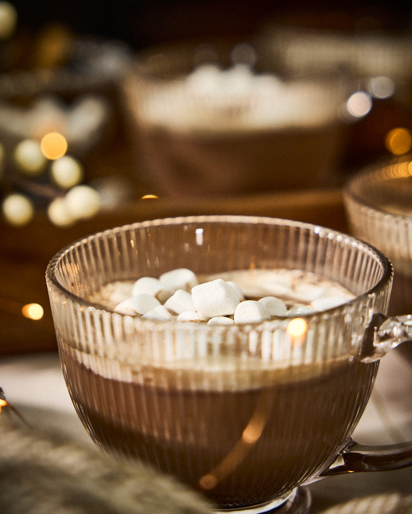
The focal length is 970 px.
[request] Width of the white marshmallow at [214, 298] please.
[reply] roughly 1.3 cm
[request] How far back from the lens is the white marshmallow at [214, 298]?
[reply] roughly 26.1 cm
